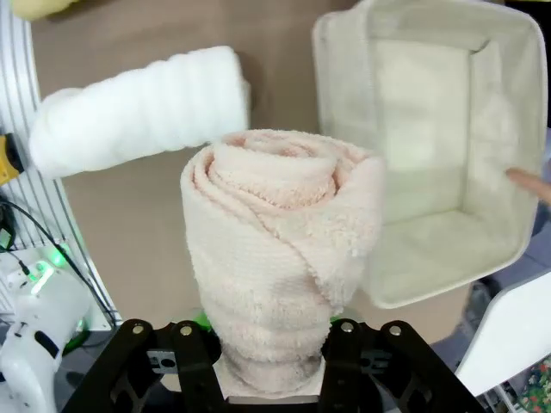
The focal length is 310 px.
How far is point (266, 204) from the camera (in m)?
0.087
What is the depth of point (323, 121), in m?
0.322
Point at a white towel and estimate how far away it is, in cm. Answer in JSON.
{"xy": [142, 107], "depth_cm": 22.9}
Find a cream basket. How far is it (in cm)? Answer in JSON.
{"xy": [340, 103], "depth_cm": 26.0}
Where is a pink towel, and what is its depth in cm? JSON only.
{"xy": [276, 242], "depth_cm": 8.0}
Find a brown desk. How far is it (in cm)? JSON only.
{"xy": [137, 224], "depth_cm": 35.4}
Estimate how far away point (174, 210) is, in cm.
35.3
